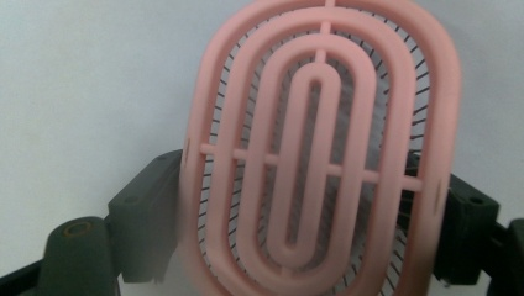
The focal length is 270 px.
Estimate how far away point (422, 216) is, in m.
0.06
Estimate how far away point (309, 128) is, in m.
0.07
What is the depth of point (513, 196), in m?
0.10
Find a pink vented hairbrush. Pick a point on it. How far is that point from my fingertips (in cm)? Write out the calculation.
Where the fingertips would meet: at (282, 163), depth: about 11.2 cm
Pink vented hairbrush: at (326, 98), depth: about 6.7 cm
Forward = object depth - fingertip depth = 6.7 - 11.2 = -4.5 cm
Right of the fingertips: about 0.7 cm
Down from the fingertips: about -1.9 cm
Straight-line distance = sqrt(forward^2 + right^2 + down^2) = sqrt((-4.5)^2 + 0.7^2 + (-1.9)^2) = 4.9 cm
